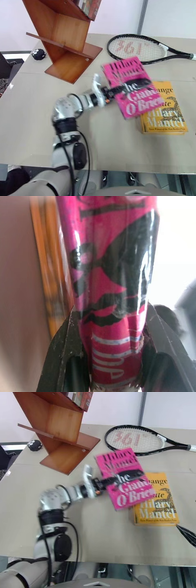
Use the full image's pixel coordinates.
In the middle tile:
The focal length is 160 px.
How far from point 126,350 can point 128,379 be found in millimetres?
14

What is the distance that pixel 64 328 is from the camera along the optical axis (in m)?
0.070

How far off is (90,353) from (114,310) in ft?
0.067

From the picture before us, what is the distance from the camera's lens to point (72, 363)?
2.33 inches

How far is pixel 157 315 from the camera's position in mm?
74

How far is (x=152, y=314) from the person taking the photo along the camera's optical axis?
0.074 meters

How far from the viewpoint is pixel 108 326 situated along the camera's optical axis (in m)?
0.056

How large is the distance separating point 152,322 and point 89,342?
2.9 cm

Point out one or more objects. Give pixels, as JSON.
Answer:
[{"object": "book", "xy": [110, 269]}]

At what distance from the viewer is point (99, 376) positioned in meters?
0.063

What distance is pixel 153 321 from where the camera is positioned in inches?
2.75

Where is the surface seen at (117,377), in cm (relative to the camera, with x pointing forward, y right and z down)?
(6.1, 0.7, 3.2)

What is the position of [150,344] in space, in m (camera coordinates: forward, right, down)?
(0.061, 0.020, 0.019)

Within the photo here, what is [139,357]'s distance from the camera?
61 mm
